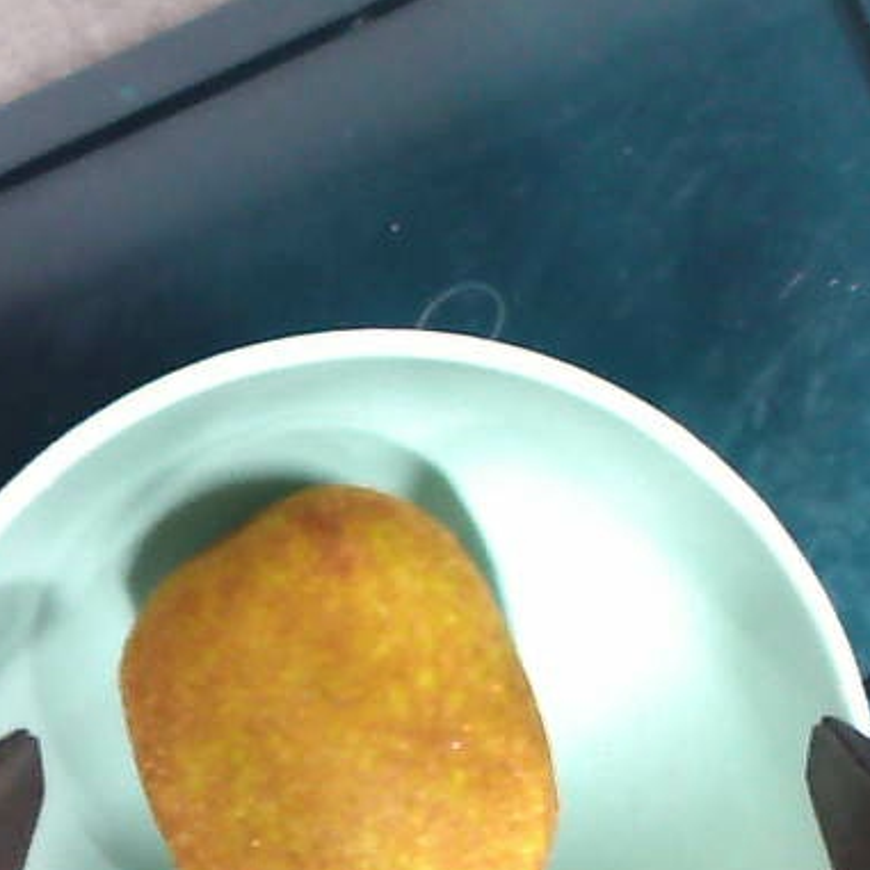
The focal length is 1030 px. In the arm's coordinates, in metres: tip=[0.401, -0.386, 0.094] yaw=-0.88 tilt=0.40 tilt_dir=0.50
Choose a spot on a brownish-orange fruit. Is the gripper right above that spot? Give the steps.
Brownish-orange fruit: at (339, 736)
Spot straight below the gripper: (428, 727)
Error right in the image ~ -0.012 m
Error up in the image ~ 0.000 m
Image right, in the arm's axes = (cos(yaw), sin(yaw)) = (cos(-0.88), sin(-0.88)) = (0.637, -0.771)
Image up, in the arm's axes = (-sin(yaw), cos(yaw)) = (0.771, 0.637)
Move = error right * image right + error up * image up = -0.012 * (0.637, -0.771) + 0.000 * (0.771, 0.637) = (-0.008, 0.009) m
New position = tip + move = (0.401, -0.386) + (-0.008, 0.009) = (0.393, -0.377) m
Distance to move = sqrt((-0.008)**2 + 0.009**2) = 0.012 m
Lined up (within 0.02 m)? 0.012 < 0.02, so yes
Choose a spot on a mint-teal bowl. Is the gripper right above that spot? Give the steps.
Mint-teal bowl: at (665, 617)
Spot straight below the gripper: (428, 727)
Error right in the image ~ 0.040 m
Error up in the image ~ 0.012 m
Image right, in the arm's axes = (cos(yaw), sin(yaw)) = (cos(-0.88), sin(-0.88)) = (0.637, -0.771)
Image up, in the arm's axes = (-sin(yaw), cos(yaw)) = (0.771, 0.637)
Move = error right * image right + error up * image up = 0.040 * (0.637, -0.771) + 0.012 * (0.771, 0.637) = (0.035, -0.023) m
New position = tip + move = (0.401, -0.386) + (0.035, -0.023) = (0.436, -0.409) m
Distance to move = sqrt(0.035**2 + (-0.023)**2) = 0.042 m
Lined up (within 0.02 m)? 0.042 >= 0.02, so no
